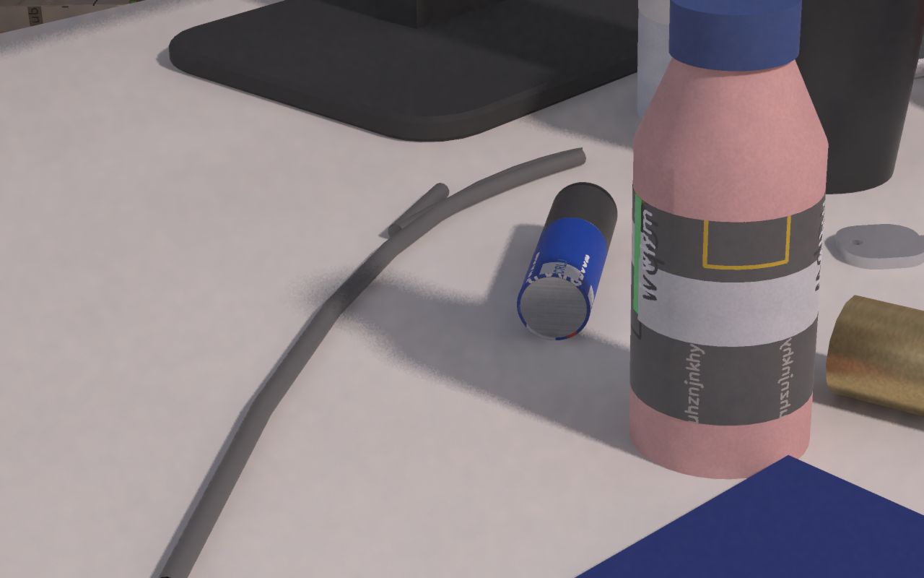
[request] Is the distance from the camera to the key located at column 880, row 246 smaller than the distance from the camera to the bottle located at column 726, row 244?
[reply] no
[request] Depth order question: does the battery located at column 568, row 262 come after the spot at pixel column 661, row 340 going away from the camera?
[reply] yes
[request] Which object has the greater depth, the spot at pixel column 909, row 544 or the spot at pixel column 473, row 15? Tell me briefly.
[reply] The spot at pixel column 473, row 15 sits farther back.
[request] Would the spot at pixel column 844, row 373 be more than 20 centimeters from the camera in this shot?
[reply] yes
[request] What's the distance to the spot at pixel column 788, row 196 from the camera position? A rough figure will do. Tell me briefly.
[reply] Maybe 41 centimeters.
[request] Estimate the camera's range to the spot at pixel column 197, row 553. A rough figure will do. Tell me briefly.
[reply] Close to 41 centimeters.
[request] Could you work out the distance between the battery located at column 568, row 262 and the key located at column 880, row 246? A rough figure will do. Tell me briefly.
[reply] ~11 centimeters
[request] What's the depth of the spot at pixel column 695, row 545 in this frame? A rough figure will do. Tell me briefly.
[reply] About 40 centimeters.
